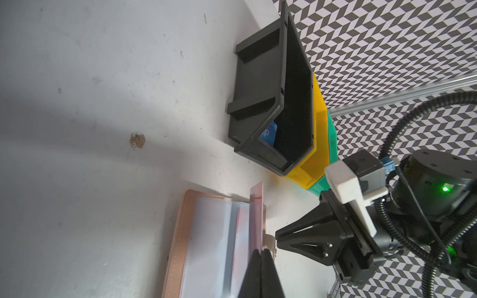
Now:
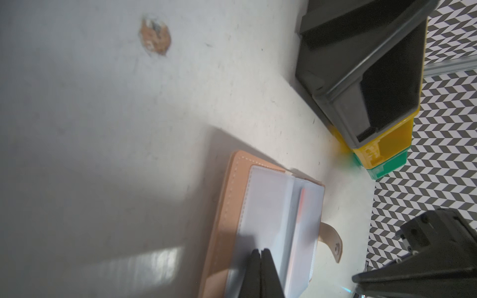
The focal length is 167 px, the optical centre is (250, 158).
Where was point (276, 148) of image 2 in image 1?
[217, 184]
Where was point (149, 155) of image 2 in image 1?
[133, 197]
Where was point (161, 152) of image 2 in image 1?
[139, 195]
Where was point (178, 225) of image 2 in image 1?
[149, 236]
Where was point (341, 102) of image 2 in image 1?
[253, 152]
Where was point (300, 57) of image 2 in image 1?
[230, 125]
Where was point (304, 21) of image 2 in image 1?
[229, 107]
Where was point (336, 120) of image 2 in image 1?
[256, 162]
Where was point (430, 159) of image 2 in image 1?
hidden
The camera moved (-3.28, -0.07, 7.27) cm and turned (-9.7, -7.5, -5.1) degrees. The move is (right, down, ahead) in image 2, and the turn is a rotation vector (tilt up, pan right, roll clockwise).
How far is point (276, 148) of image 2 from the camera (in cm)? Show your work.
Match in image 1: (217, 184)
Lens distortion: small
Without the rotation = (217, 184) rotated by (9.7, 7.5, 5.1) degrees = (239, 153)
Disparity in x = 239 - 276 = -37 px
Pixels from centre = 239 - 250 = -11 px
Depth = (focal length · move right - pixels from centre · move ahead) / disparity = (167 · (-3.28) - (-11) · 7.27) / (-37) = (-547.76 - (-79.97)) / (-37) = -467.79 / (-37) = 12.6 cm
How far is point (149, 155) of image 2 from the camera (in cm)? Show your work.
Match in image 1: (133, 197)
Lens distortion: small
Without the rotation = (133, 197) rotated by (9.7, 7.5, 5.1) degrees = (163, 158)
Disparity in x = 163 - 149 = 14 px
Pixels from centre = 163 - 250 = -87 px
Depth = (focal length · move right - pixels from centre · move ahead) / disparity = (167 · (-3.28) - (-87) · 7.27) / 14 = (-547.76 - (-632.49)) / 14 = 84.73 / 14 = 6.1 cm
